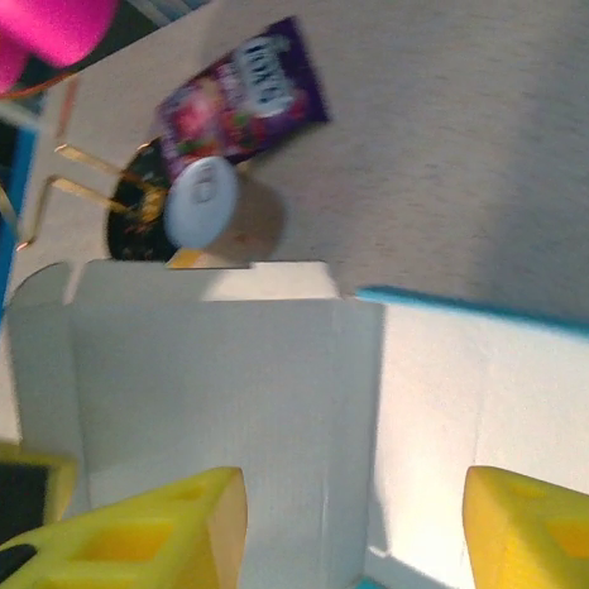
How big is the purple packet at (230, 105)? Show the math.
Actual size ≈ 15.6 cm
Opposite edges: (162, 138), (311, 67)
Apparent size = √((311 - 162)² + (138 - 67)²) = 165 px
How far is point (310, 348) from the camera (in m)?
0.255
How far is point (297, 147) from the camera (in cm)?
42.9
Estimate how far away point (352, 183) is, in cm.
39.0
